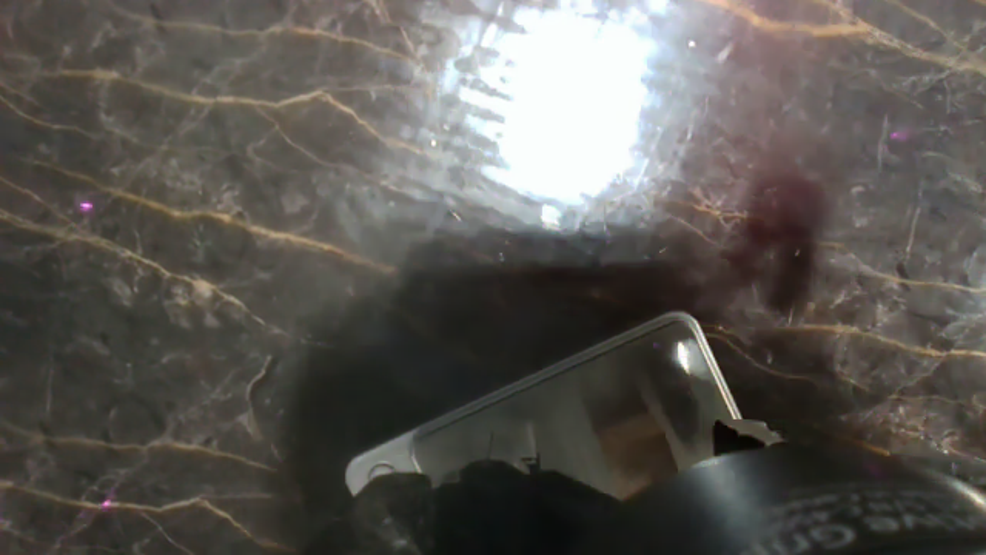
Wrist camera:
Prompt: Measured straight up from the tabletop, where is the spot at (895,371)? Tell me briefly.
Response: It's 0.000 m up.

